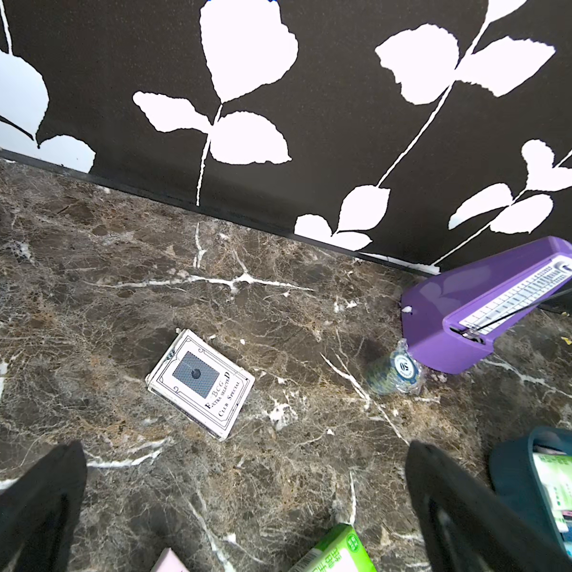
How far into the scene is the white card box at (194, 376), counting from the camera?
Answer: Close to 0.322 m.
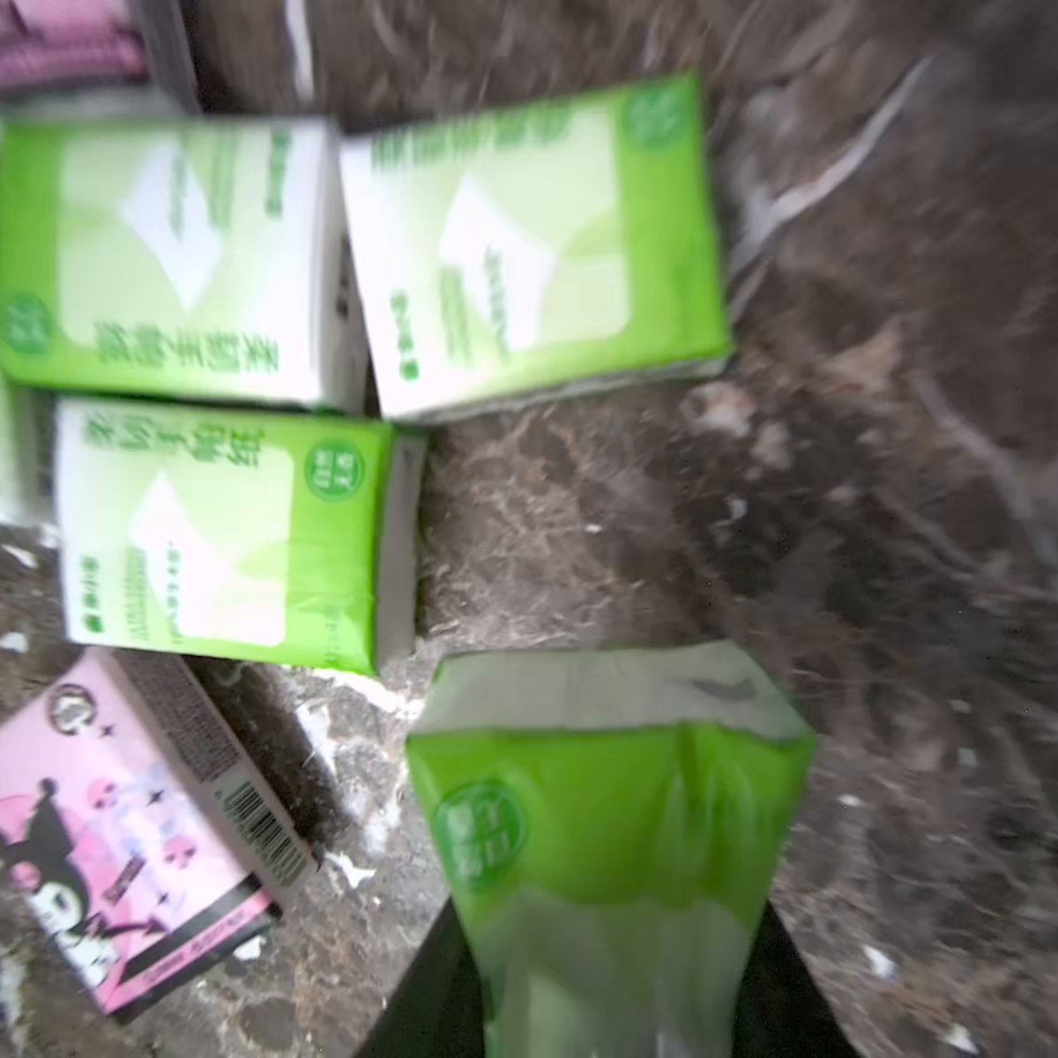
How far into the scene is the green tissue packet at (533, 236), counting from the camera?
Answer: Close to 0.115 m.
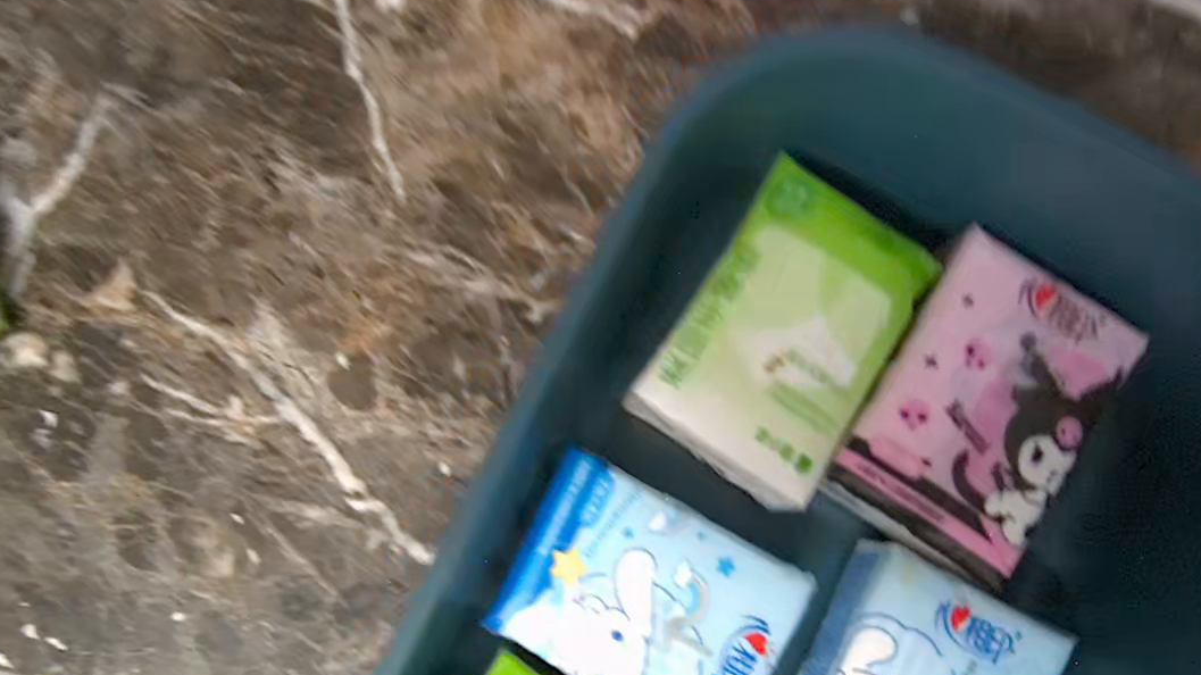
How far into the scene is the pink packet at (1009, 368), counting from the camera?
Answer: Close to 0.192 m.
